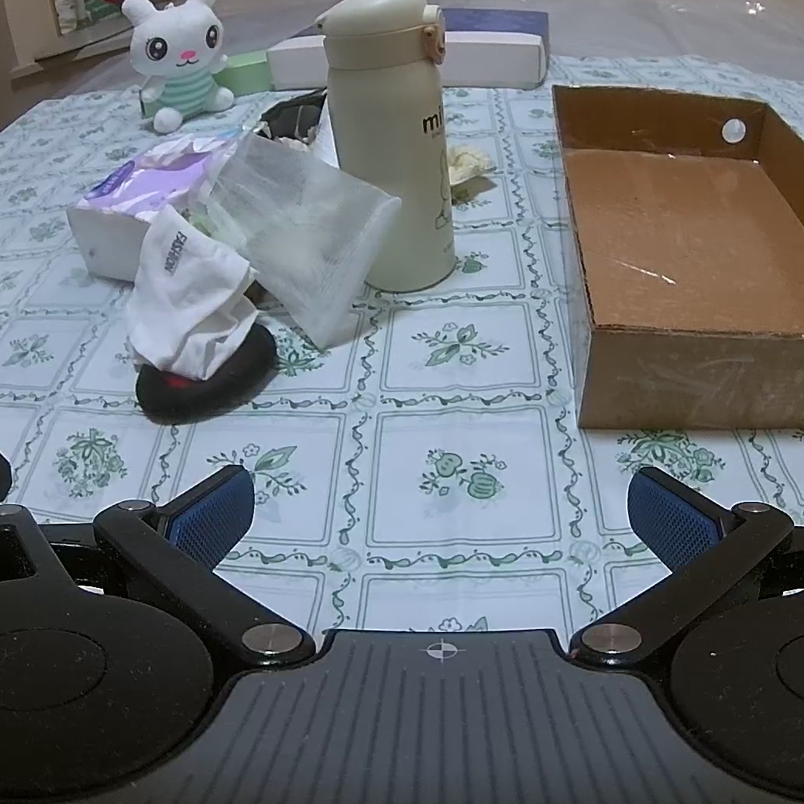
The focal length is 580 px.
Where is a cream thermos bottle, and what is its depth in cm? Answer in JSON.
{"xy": [384, 39], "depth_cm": 27.6}
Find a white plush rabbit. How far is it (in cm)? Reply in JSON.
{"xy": [177, 43], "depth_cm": 57.8}
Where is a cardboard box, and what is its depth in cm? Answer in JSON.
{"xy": [737, 291], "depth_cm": 34.9}
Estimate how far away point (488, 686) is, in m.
0.054
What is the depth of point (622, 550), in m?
0.227
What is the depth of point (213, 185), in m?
0.360
